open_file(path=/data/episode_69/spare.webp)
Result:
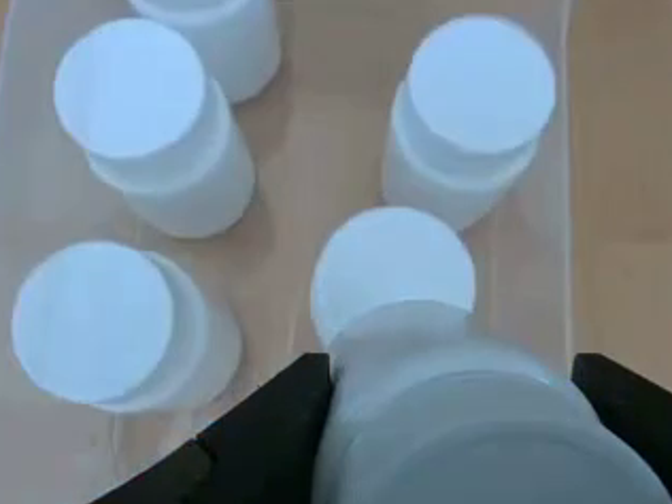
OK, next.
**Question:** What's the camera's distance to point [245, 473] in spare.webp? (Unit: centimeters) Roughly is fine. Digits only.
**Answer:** 7

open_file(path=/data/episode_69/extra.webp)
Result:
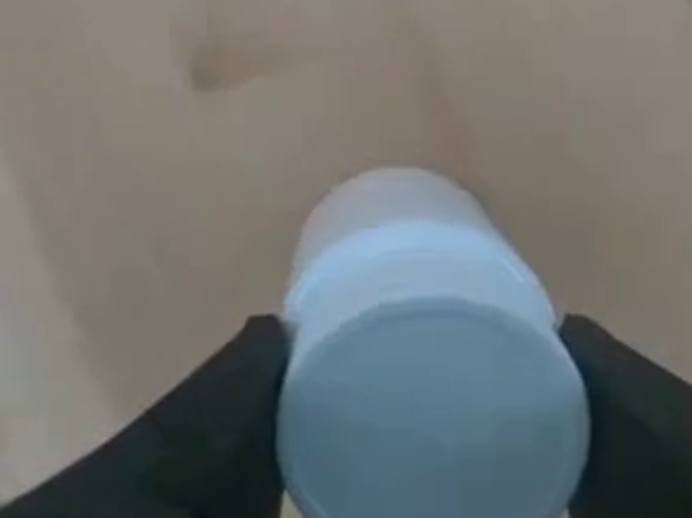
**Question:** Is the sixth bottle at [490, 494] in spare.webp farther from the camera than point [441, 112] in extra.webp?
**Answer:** no

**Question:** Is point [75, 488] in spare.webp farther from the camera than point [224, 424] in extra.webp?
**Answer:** yes

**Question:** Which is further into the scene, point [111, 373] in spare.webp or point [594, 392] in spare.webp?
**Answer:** point [111, 373] in spare.webp

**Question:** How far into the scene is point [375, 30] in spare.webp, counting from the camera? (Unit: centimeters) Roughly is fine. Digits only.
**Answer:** 26

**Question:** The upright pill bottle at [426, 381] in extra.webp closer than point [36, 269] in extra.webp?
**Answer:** yes

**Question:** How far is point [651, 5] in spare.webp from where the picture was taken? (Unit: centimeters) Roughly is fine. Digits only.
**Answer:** 26

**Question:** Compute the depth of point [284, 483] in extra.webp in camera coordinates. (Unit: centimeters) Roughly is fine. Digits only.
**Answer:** 9

